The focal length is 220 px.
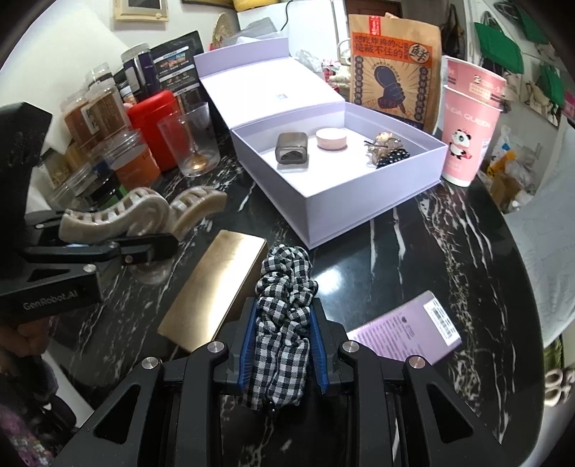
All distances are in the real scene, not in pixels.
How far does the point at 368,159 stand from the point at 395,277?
195 mm

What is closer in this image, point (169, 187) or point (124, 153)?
point (124, 153)

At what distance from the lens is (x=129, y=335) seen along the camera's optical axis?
16.0 centimetres

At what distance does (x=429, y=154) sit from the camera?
0.204 meters

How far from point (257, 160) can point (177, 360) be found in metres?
0.216

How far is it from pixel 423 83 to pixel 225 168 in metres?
0.351

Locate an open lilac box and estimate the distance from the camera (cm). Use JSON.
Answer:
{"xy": [359, 194], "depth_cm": 18.9}

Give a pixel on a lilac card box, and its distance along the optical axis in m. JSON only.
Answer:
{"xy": [406, 329], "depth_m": 0.126}

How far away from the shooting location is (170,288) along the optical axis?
19.5 cm

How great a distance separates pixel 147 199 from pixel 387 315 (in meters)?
0.175

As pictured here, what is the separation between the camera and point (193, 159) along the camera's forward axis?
1.022ft

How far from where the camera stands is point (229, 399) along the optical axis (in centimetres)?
12.1

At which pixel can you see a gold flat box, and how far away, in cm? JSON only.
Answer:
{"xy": [212, 291], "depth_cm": 14.3}

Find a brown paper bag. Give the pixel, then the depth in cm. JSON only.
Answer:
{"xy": [392, 71], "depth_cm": 26.0}

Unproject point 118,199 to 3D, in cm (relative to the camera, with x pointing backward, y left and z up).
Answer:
(-26.9, 26.2, 5.8)

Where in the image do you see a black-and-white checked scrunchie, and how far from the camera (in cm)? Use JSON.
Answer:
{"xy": [284, 324], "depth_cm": 10.0}

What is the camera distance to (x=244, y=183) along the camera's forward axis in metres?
0.298

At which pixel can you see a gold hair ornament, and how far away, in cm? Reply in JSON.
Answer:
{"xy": [383, 142], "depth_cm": 26.2}

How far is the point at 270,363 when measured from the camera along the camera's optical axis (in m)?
0.092

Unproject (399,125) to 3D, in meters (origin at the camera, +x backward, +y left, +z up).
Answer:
(-0.275, -0.168, 0.163)

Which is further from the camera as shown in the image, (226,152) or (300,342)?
(226,152)

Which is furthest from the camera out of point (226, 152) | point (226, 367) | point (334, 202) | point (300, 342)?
point (226, 152)

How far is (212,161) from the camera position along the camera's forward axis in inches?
13.10
